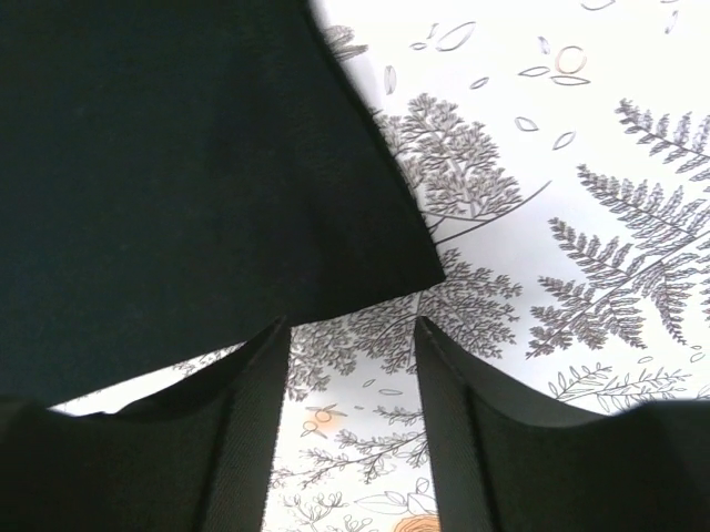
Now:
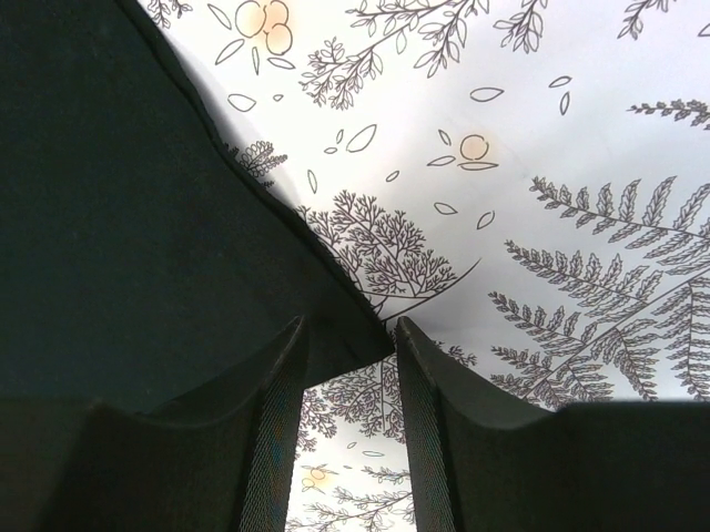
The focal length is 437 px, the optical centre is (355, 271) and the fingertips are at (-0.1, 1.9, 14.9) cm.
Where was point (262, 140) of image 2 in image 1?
[342, 24]
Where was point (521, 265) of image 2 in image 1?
[588, 191]
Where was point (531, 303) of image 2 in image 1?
[589, 231]
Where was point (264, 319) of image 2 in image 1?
[305, 234]
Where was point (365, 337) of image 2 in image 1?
[416, 262]
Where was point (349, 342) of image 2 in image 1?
[400, 266]
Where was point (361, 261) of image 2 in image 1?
[425, 175]
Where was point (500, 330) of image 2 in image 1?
[551, 259]
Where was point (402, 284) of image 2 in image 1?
[463, 204]
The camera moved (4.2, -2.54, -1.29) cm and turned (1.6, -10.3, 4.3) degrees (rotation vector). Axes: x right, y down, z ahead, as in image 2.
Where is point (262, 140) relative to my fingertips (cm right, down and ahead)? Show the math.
Same point in image 1: (342, 24)
Lens distortion: small
Without the rotation = (342, 24) rotated by (-1.6, 10.3, -4.3) degrees = (403, 37)
Parallax in x = 403 - 262 = 141 px
Pixels from centre = 403 - 355 = 48 px
Depth = (focal length · move right - pixels from centre · move ahead) / parallax = (437 · 4.2 - 48 · (-1.29)) / 141 = (1835.4 - (-61.92)) / 141 = 1897.32 / 141 = 13.5 cm
Right of the camera = (x - centre x) · depth / focal length = (262 - 355) · 13.5 / 437 = -2.9 cm
Down from the camera = (y - centre y) · depth / focal length = (140 - 271) · 13.5 / 437 = -4.0 cm
Offset = (right, down, depth) - fingertips = (-2.9, -4.0, 13.5) - (-0.1, 1.9, 14.9) = (-2.8, -5.9, -1.4) cm
Would the fingertips close on that exact spot? no
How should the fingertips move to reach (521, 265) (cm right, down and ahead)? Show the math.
Same point in image 1: (588, 191)
Lens distortion: small
Without the rotation = (588, 191) rotated by (-1.6, 10.3, -4.3) degrees = (692, 172)
Parallax in x = 692 - 521 = 171 px
Pixels from centre = 692 - 355 = 337 px
Depth = (focal length · move right - pixels from centre · move ahead) / parallax = (437 · 4.2 - 337 · (-1.29)) / 171 = (1835.4 - (-434.73)) / 171 = 2270.13 / 171 = 13.3 cm
Right of the camera = (x - centre x) · depth / focal length = (521 - 355) · 13.3 / 437 = 5.1 cm
Down from the camera = (y - centre y) · depth / focal length = (265 - 271) · 13.3 / 437 = -0.2 cm
Offset = (right, down, depth) - fingertips = (5.1, -0.2, 13.3) - (-0.1, 1.9, 14.9) = (5.2, -2.1, -1.6) cm
Would the fingertips close on that exact spot? no
